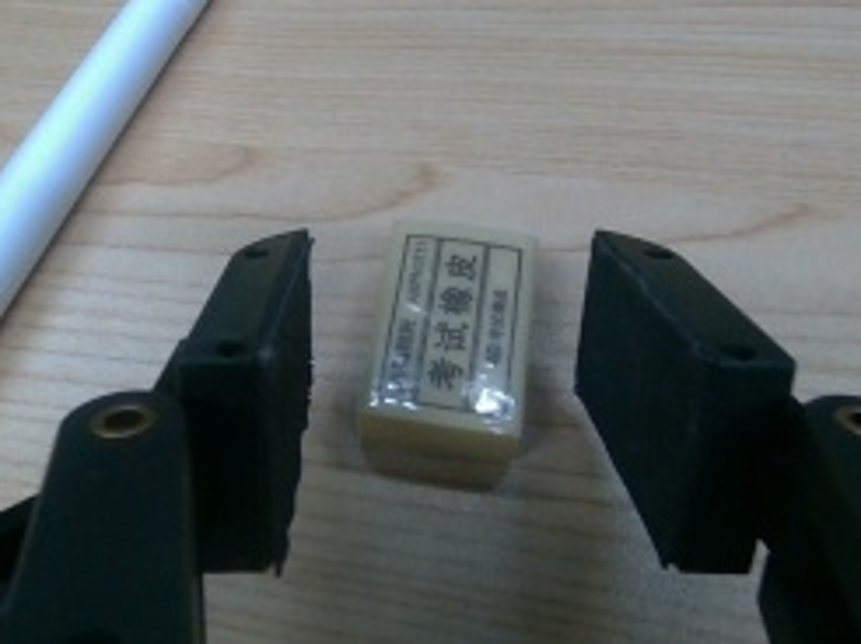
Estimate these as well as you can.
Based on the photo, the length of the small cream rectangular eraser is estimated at 1.4 in.
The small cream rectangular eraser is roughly 0.8 in across.
